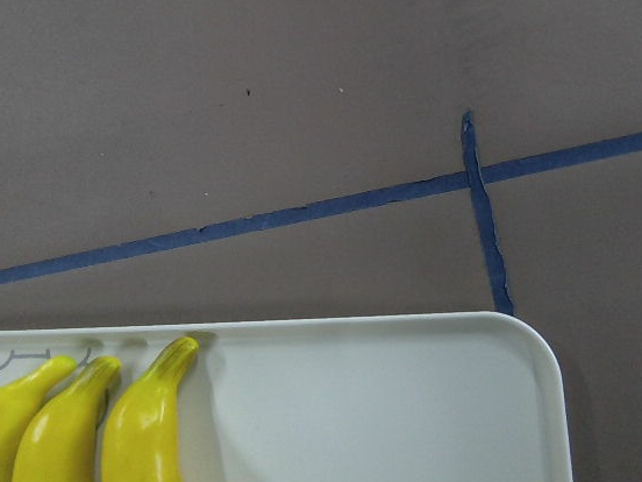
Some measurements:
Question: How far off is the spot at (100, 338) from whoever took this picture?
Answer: The spot at (100, 338) appears at a camera distance of 331 millimeters.

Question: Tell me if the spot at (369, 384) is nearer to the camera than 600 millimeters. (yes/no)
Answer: yes

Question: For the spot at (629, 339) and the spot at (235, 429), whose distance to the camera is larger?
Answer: Seen from the camera, of the spot at (629, 339) and the spot at (235, 429) the further one is the spot at (235, 429).

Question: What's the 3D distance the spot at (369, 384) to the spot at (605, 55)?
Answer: Measured in 3D, the distance from the spot at (369, 384) to the spot at (605, 55) is 223 millimeters.

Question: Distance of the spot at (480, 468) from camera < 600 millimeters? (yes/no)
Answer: yes

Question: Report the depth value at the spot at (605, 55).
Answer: The distance from the camera to the spot at (605, 55) is 292 millimeters.

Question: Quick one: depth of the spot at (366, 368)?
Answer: The spot at (366, 368) is at a depth of 290 millimeters.

